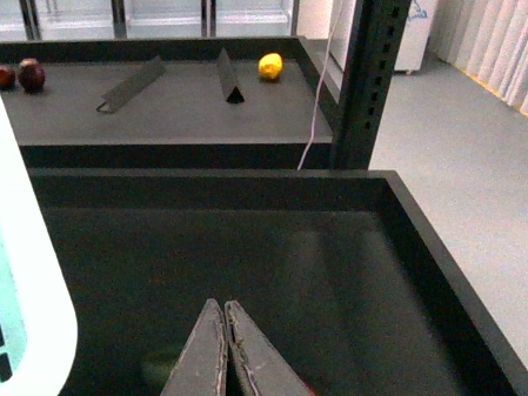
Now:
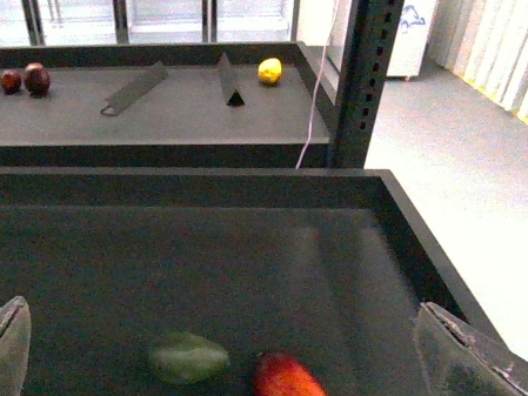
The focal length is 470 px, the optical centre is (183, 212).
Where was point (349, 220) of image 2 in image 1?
[353, 223]
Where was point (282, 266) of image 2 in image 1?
[285, 271]
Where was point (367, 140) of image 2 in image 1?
[372, 140]
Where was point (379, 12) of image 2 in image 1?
[386, 7]
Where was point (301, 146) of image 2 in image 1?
[303, 145]
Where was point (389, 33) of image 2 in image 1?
[397, 29]
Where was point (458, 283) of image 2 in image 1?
[468, 293]
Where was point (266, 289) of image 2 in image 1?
[268, 297]
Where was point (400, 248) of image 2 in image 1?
[406, 253]
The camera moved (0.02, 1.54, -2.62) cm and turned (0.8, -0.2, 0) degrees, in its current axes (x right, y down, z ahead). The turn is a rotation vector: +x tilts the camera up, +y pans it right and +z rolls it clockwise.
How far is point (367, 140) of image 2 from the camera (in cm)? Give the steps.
In image 1: (372, 140)
Lens distortion: small
With the camera's turn undone = (372, 140) rotated by (-0.8, 0.2, 0) degrees = (374, 147)
Disparity in x = 374 - 367 = 7 px, too small to triangulate
Estimated depth ≈ 81.0 cm
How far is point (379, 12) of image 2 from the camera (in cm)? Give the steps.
In image 1: (386, 7)
Lens distortion: small
With the camera's turn undone = (386, 7) rotated by (-0.8, 0.2, 0) degrees = (387, 14)
Disparity in x = 387 - 379 = 8 px, too small to triangulate
Estimated depth ≈ 68.2 cm
